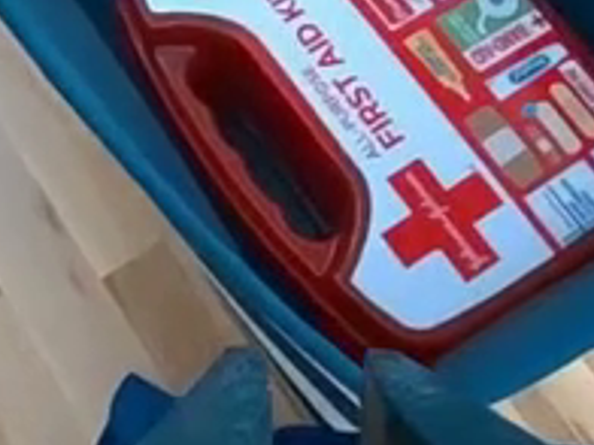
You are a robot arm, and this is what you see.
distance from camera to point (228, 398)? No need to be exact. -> 0.09 m or so.
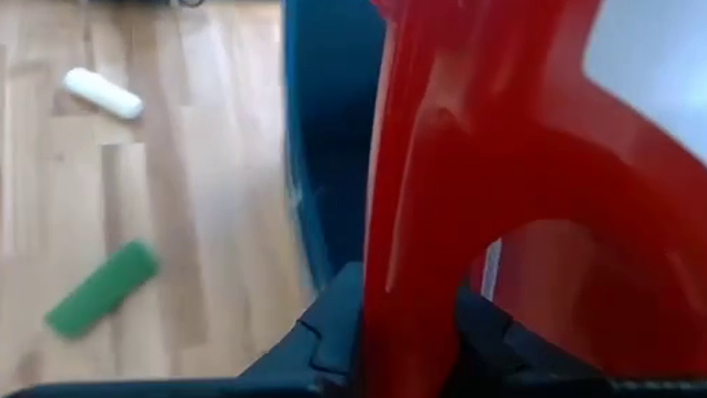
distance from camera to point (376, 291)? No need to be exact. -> 0.08 m or so.
